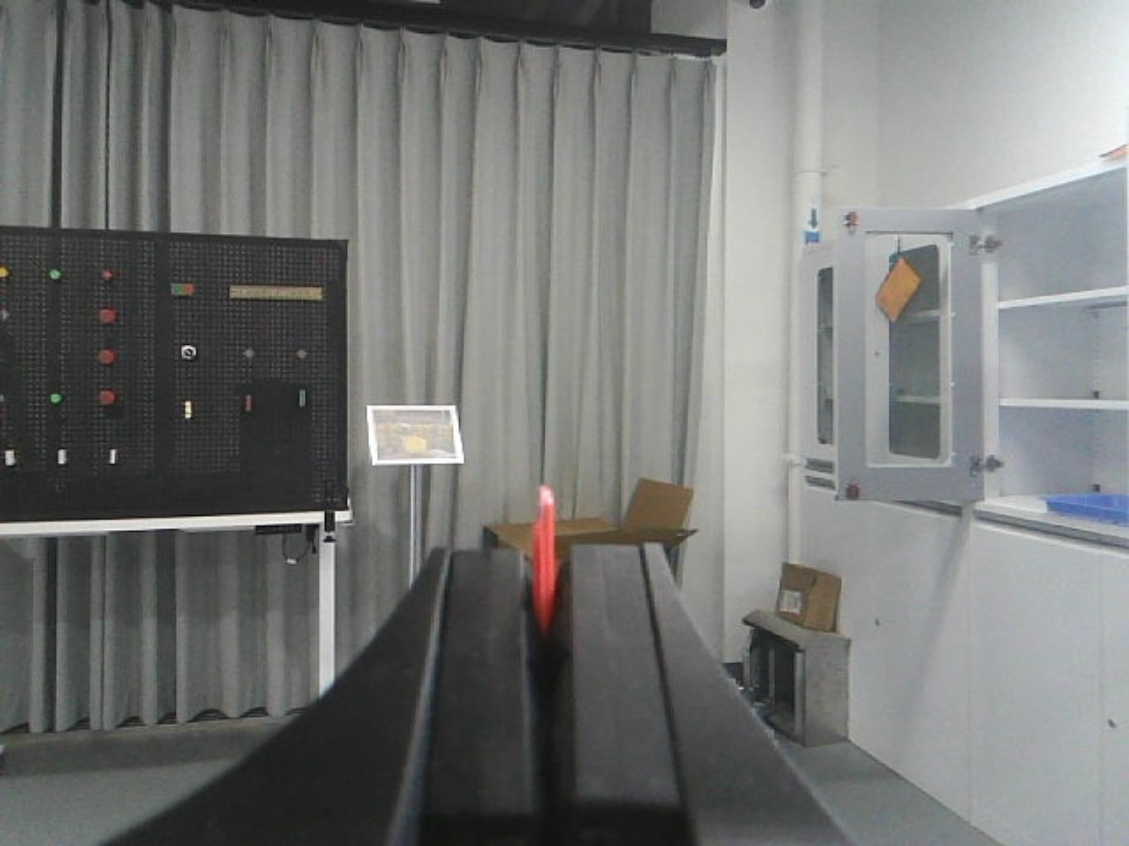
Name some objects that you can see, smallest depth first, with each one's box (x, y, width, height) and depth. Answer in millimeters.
- white cabinet: [968, 522, 157, 324]; 2170 mm
- black pegboard: [0, 227, 348, 295]; 2323 mm
- white cabinet: [799, 162, 330, 360]; 2382 mm
- orange tag: [875, 257, 46, 66]; 2434 mm
- white cabinet: [796, 485, 176, 333]; 2653 mm
- sign stand: [367, 405, 97, 180]; 2716 mm
- gray metal cabinet: [743, 610, 107, 136]; 2905 mm
- small cardboard box: [776, 562, 65, 71]; 2982 mm
- open cardboard box: [485, 478, 210, 82]; 3055 mm
- gray curtain: [0, 0, 718, 731]; 3297 mm

